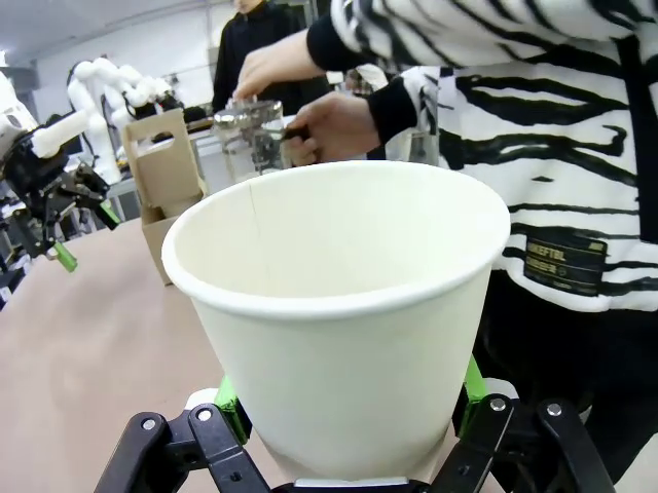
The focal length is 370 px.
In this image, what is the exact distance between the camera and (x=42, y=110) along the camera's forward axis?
14.284 feet

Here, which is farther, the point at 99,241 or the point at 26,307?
the point at 99,241

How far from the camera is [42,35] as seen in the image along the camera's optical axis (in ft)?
11.126

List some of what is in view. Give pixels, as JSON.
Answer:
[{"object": "cup", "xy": [339, 309]}]

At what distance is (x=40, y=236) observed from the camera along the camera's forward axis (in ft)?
1.146

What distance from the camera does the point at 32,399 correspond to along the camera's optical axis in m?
0.305

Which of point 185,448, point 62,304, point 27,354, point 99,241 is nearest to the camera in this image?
point 185,448

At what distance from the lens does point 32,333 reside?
0.422 m

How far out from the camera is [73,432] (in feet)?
0.881

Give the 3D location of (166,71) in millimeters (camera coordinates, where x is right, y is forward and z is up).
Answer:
(-2639, 5145, 2967)

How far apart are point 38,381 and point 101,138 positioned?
6.070 ft

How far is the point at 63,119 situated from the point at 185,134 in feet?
0.654

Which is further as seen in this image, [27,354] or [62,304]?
[62,304]

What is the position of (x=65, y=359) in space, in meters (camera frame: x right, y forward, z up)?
(-0.325, 0.366, -0.130)

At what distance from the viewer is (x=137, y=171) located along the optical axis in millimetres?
476

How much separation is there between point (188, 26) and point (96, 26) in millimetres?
1549

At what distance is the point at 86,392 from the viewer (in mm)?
317

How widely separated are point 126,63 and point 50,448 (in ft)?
20.962
